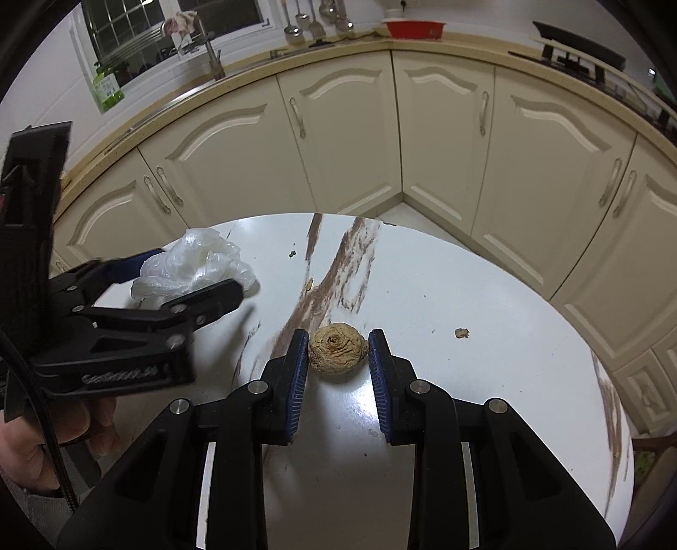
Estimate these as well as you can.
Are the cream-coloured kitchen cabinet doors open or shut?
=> Shut
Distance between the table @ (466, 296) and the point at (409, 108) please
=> 90.3cm
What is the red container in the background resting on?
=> The kitchen countertop
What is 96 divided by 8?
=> 12
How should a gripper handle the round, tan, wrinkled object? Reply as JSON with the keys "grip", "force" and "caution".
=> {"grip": "hold it from two opposite sides", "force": "gentle but firm", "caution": "it is rounded and may roll or slip if held off-centre"}
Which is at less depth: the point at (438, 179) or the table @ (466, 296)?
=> the table @ (466, 296)
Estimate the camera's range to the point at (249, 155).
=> 69.3cm
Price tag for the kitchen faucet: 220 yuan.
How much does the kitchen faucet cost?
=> 220 yuan
